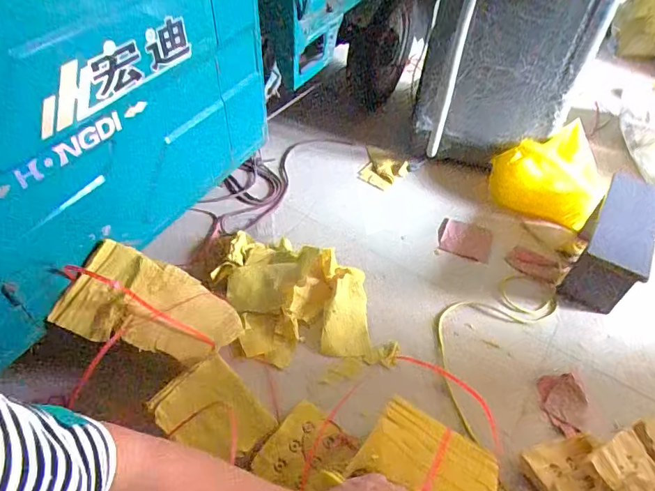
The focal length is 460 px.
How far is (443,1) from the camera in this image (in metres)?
1.47

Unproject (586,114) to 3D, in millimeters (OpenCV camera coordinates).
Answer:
(1166, -588, 2075)

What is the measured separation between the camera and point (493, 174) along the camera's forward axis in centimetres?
161.6

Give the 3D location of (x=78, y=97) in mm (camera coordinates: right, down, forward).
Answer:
(-410, -244, 759)

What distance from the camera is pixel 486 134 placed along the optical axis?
1.61 metres

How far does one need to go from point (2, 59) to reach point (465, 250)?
124.6cm

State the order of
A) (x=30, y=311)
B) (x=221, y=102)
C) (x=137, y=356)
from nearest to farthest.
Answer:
1. (x=30, y=311)
2. (x=137, y=356)
3. (x=221, y=102)

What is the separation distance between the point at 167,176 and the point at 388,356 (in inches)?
27.32

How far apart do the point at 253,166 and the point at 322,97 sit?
0.46m

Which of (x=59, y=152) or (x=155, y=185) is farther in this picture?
(x=155, y=185)

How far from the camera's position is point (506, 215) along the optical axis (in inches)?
62.13

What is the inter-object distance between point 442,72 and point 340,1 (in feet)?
1.34

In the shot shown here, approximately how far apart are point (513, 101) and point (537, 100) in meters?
0.07

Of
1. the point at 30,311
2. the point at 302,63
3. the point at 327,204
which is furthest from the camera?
the point at 327,204

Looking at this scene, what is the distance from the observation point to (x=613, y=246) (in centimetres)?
124.7

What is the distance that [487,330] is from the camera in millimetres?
1261

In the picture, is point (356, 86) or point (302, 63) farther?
point (356, 86)

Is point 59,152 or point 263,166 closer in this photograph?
point 59,152

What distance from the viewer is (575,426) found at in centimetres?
108.1

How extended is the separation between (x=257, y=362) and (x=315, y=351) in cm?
15.1

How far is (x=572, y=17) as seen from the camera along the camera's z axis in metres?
1.31

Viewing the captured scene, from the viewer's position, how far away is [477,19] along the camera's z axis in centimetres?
136.7

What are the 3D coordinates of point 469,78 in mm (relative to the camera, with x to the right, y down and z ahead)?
(463, -545, 1505)
